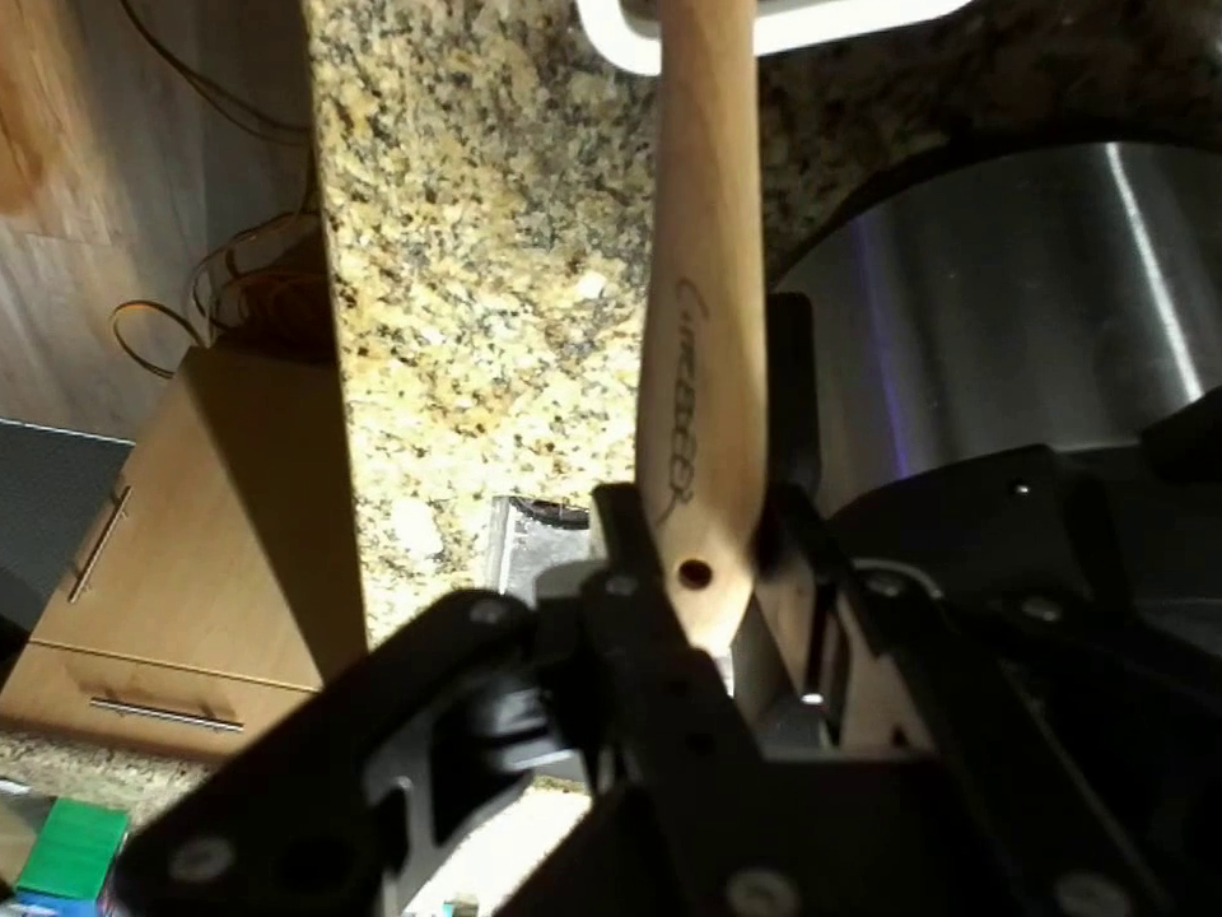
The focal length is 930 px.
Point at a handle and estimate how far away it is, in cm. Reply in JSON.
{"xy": [700, 415], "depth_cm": 16.3}
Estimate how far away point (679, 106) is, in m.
0.168
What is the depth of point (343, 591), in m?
1.405
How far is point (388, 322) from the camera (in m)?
0.495
